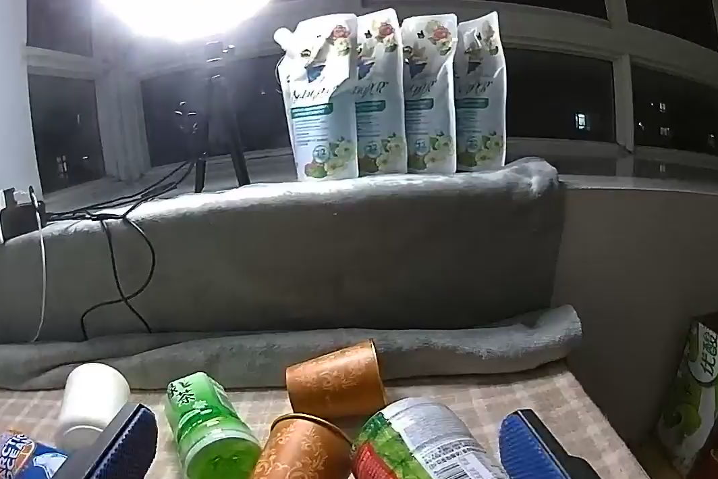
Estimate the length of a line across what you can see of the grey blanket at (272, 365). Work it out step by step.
True size: about 5.8 cm
Opposite edges: (271, 333), (274, 387)
Size in the image = sqrt((274 - 271)^2 + (387 - 333)^2) = 54 px
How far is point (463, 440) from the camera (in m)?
0.236
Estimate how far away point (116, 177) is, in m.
1.111
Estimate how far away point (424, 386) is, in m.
0.413
